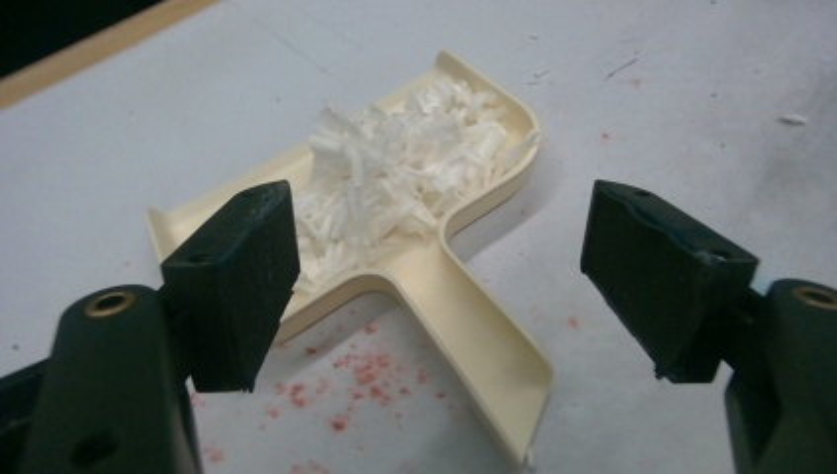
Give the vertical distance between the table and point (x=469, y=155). 2.1 cm
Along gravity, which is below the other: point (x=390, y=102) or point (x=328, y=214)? Point (x=390, y=102)
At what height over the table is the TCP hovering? 6.9 cm
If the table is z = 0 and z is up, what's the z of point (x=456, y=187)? 1.9 cm
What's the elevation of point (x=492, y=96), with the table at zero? 1.8 cm
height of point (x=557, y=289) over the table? 0.0 cm
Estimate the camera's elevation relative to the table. 15.6 cm
